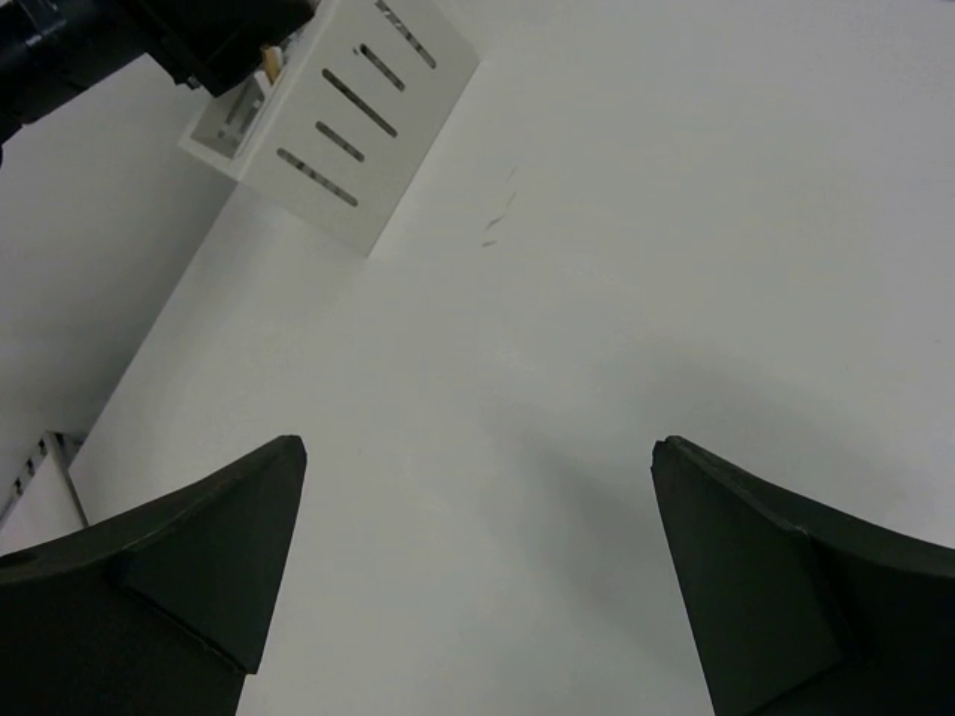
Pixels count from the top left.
How much left-right adjustment before the fingers are lined up with the white slatted box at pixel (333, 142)?
Answer: 4.2 inches left
How far must the jaws travel forward to reach the level of the white slatted box?
Answer: around 12.6 inches
